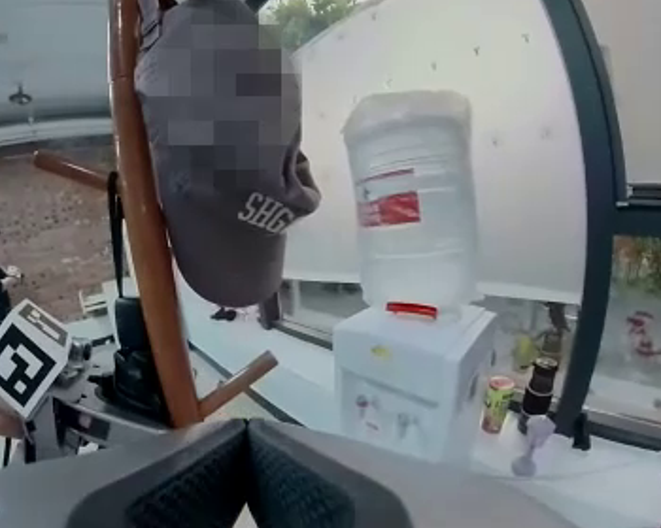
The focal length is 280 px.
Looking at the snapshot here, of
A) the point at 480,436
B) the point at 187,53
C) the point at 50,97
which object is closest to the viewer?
the point at 187,53

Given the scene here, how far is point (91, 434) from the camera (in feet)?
0.57

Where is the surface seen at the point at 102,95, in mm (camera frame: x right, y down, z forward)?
(-2312, -1929, 2222)

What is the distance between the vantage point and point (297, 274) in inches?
69.27

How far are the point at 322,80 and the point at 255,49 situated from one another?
140.2cm

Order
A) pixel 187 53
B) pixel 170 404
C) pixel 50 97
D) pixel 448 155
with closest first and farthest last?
pixel 187 53 → pixel 170 404 → pixel 448 155 → pixel 50 97

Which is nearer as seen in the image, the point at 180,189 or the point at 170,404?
the point at 180,189

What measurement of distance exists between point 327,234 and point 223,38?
137.6 centimetres

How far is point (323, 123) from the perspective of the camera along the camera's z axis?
4.520 feet

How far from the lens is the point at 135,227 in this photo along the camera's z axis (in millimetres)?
185

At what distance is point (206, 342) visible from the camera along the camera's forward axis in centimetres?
216.3

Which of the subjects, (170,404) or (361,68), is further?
(361,68)

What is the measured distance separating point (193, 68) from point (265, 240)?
131 millimetres

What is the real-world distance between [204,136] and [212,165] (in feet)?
0.06

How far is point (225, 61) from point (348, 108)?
1.27 m

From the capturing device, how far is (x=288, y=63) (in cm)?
16.7

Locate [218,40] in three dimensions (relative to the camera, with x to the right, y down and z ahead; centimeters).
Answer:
(-6.0, -14.1, 14.4)

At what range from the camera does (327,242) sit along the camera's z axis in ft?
5.02

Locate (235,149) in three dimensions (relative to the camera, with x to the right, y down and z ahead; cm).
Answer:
(-5.2, -6.7, 15.3)

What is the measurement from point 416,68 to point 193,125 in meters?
1.16

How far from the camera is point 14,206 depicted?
1.82 meters

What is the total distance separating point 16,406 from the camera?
0.421 feet

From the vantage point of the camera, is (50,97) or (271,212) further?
(50,97)
